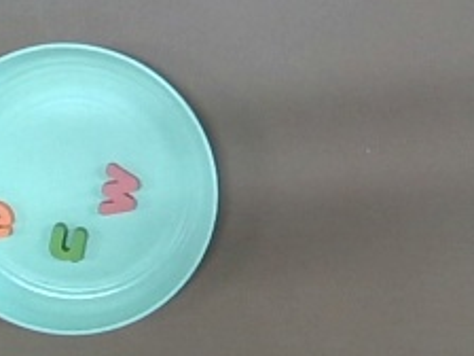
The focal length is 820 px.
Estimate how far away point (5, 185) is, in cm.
56.4
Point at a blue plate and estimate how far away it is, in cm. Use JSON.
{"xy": [64, 174], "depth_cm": 56.4}
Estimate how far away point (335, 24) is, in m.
0.55
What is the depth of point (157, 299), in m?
0.55
